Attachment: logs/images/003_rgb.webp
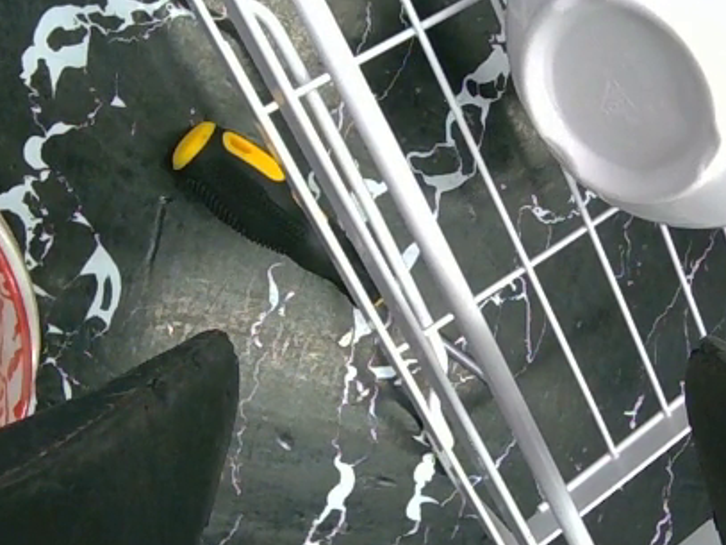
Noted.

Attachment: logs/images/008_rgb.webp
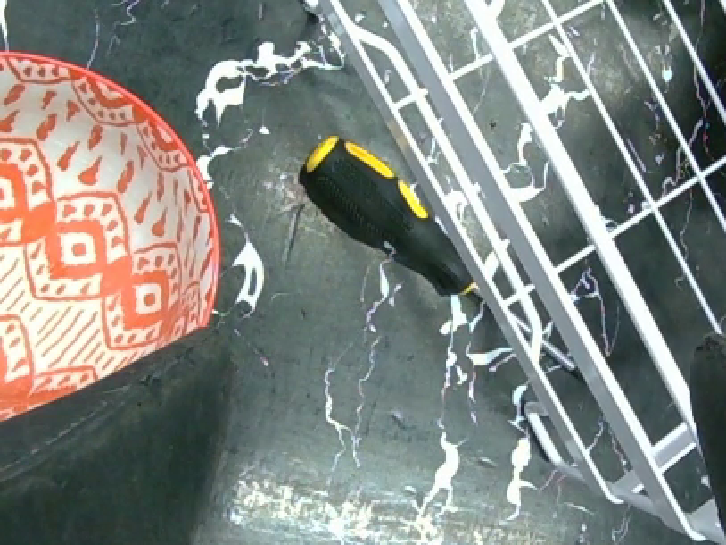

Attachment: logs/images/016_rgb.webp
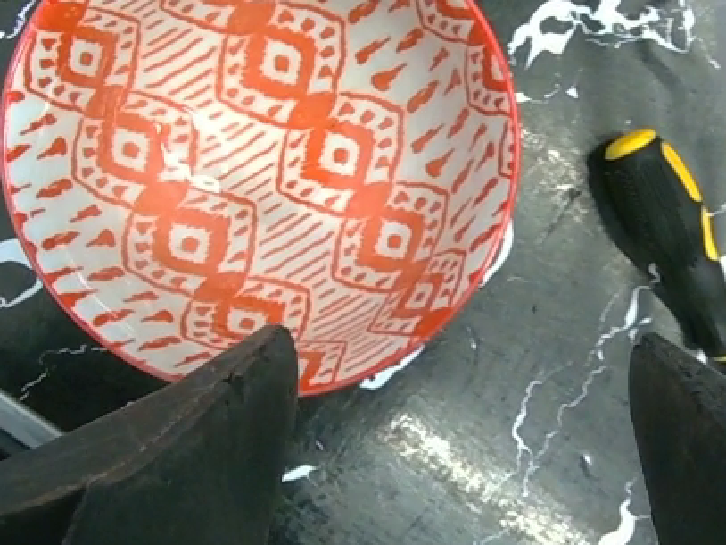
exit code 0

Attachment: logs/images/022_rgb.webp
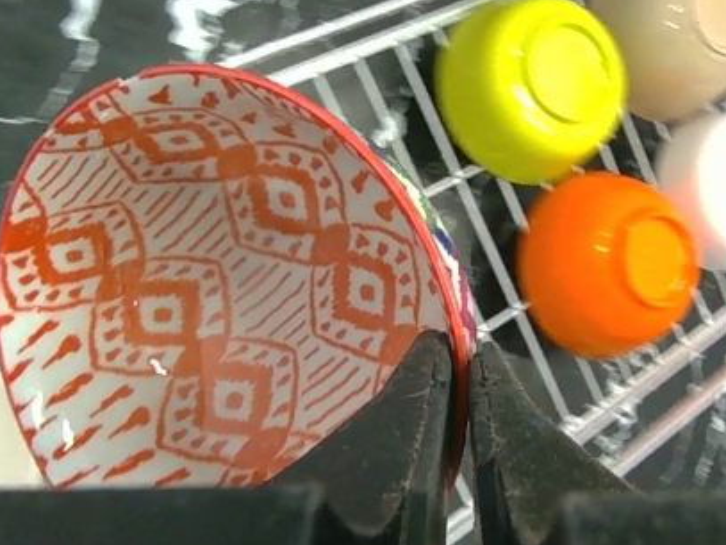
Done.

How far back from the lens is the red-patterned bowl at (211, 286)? 20.4 cm
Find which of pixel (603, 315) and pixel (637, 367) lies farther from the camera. Pixel (637, 367)
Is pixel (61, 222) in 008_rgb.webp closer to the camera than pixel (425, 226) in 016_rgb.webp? No
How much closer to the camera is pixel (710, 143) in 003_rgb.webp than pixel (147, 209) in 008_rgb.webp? 11.3 cm
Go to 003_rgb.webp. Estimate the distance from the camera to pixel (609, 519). 34.4 cm
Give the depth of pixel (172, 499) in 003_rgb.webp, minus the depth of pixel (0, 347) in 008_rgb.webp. -14.3 cm
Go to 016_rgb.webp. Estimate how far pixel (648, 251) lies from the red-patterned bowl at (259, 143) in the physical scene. 13.0 cm
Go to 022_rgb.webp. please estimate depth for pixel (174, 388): 20.4 cm
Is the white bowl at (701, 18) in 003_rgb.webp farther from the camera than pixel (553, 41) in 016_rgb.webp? No
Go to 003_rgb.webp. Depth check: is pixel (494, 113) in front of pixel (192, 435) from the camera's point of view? No
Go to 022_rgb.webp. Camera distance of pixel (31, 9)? 41.2 cm
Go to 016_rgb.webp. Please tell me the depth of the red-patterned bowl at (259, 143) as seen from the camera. 22.8 cm
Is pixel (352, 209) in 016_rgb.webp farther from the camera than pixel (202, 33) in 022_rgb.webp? No
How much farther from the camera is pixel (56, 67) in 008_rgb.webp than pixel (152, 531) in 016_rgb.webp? 14.4 cm
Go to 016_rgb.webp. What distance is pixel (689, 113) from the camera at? 25.6 cm
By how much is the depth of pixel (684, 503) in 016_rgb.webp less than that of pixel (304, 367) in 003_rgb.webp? 18.0 cm
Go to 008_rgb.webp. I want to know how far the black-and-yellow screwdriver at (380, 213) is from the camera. 30.5 cm
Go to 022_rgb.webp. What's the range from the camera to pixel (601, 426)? 51.2 cm
